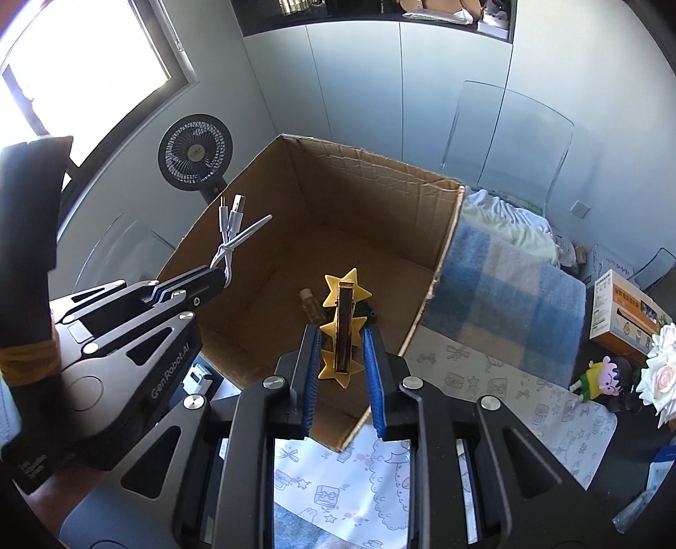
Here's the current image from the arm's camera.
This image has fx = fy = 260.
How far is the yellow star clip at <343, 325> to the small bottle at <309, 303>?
12.0 inches.

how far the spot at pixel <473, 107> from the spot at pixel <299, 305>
40.0 inches.

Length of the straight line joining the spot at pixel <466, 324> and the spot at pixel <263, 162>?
16.1 inches.

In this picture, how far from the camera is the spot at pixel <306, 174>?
15.9 inches.

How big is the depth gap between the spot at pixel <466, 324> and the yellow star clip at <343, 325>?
10.7 inches.

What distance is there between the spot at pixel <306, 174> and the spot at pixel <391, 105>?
35.4 inches.

